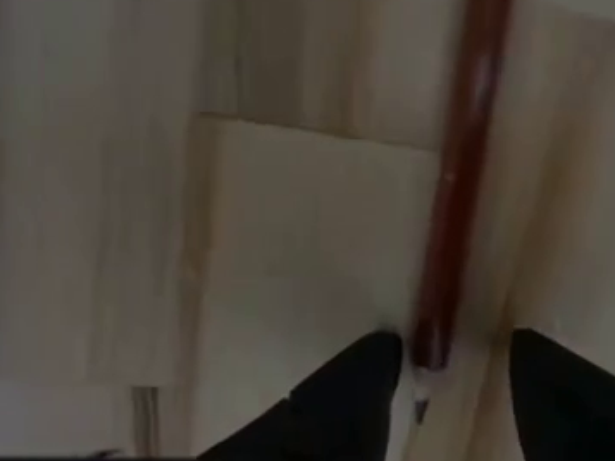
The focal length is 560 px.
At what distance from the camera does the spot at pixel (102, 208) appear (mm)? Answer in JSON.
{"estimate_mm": 81}
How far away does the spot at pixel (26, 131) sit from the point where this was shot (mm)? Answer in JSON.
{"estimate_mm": 74}
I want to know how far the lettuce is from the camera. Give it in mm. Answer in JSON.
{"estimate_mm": null}
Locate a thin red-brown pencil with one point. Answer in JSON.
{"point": [455, 153]}
